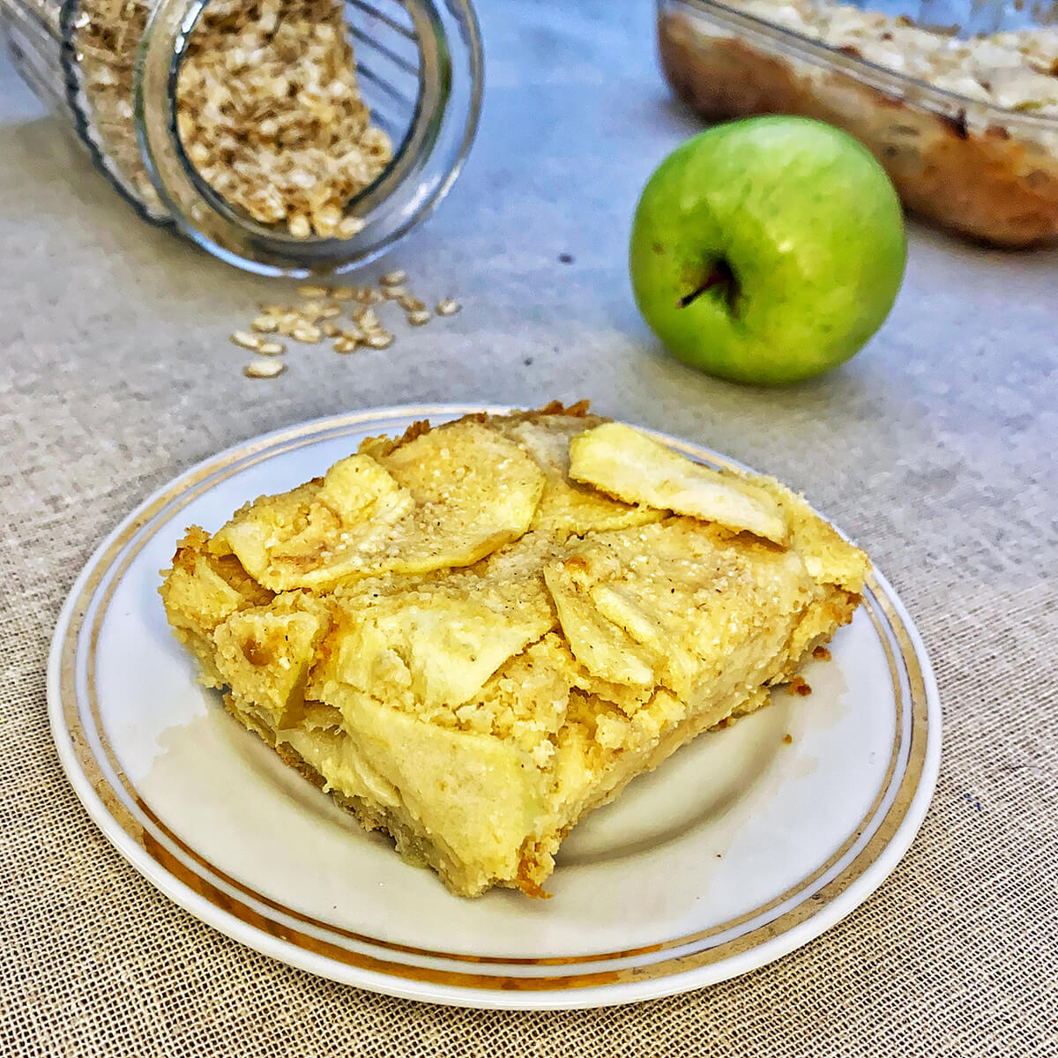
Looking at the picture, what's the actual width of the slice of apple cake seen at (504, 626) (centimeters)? Approximately 9 centimeters.
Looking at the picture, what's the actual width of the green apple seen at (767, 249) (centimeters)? Approximately 7 centimeters.
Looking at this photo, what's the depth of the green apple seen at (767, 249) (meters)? Approximately 0.41 meters.
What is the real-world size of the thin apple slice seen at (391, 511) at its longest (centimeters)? Approximately 7 centimeters.
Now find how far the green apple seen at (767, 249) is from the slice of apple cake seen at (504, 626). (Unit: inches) Approximately 7 inches.
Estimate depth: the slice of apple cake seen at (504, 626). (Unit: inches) Approximately 11 inches.
